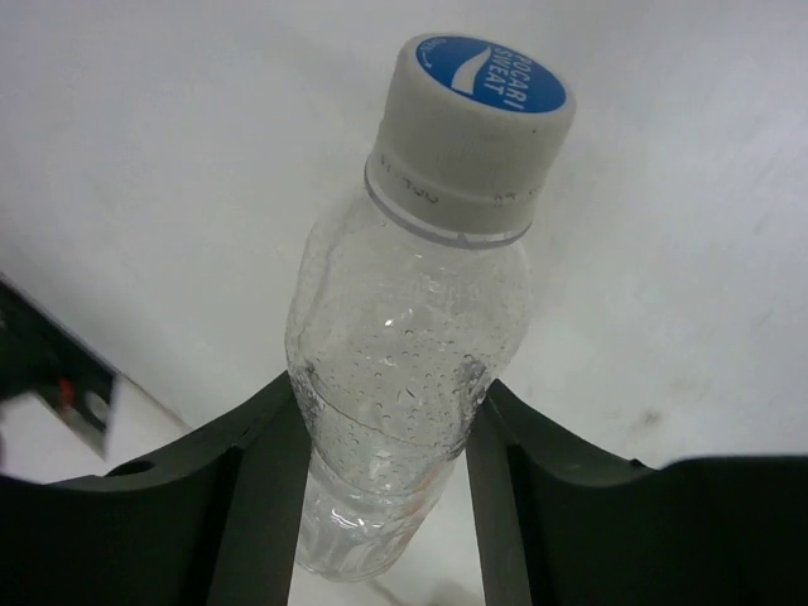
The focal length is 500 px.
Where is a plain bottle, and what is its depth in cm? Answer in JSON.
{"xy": [456, 280], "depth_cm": 27.8}
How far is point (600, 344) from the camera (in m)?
0.291
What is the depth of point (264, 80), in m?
0.330
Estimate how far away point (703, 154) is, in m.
0.244
